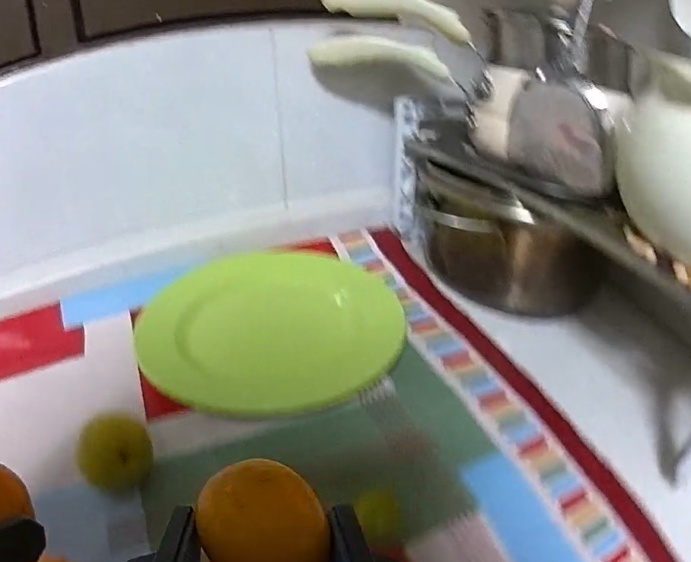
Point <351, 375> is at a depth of thirteen inches.
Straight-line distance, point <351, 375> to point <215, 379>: four inches.
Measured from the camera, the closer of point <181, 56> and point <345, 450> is point <345, 450>.
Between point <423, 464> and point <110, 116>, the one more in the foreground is point <423, 464>.
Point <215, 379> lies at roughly thirteen inches from the camera.
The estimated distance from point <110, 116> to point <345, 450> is fourteen inches.
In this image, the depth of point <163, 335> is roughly fourteen inches.
